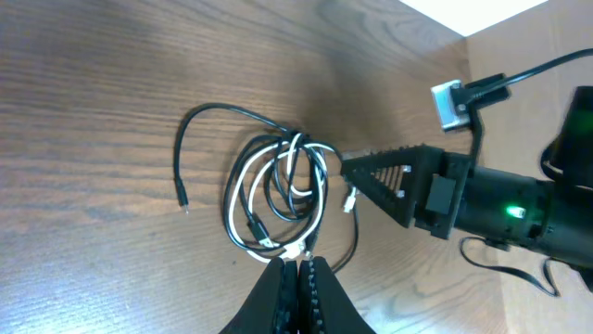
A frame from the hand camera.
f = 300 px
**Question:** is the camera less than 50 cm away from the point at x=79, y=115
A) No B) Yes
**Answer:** B) Yes

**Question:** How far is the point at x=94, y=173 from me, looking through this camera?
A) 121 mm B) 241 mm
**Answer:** B) 241 mm

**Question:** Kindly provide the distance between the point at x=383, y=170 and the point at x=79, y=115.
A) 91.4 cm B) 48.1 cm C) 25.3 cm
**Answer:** C) 25.3 cm

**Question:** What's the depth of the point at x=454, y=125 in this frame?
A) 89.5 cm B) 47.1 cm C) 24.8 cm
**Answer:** C) 24.8 cm

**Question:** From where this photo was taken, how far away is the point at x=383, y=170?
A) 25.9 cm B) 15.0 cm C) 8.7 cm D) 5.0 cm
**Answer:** A) 25.9 cm

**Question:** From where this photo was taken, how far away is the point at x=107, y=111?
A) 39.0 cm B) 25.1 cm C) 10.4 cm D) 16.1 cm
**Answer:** B) 25.1 cm

